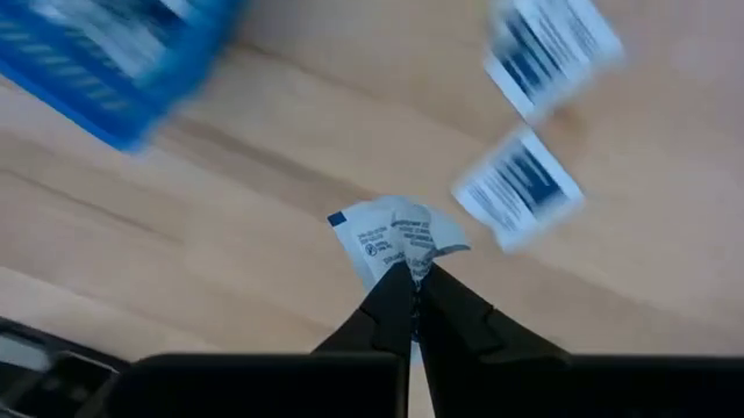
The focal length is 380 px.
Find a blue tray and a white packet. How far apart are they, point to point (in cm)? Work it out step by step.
Blue tray: at (55, 63), depth ≈ 14.8 cm
White packet: at (517, 192), depth ≈ 19.1 cm
Offset across the image ≈ 20.5 cm
Depth offset = 19.1 - 14.8 = 4.3 cm
Distance = sqrt(offset across the image^2 + depth offset^2) = sqrt(20.5^2 + 4.3^2) = 20.9 cm
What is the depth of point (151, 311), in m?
0.25
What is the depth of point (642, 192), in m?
0.18
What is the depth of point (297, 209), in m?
0.21
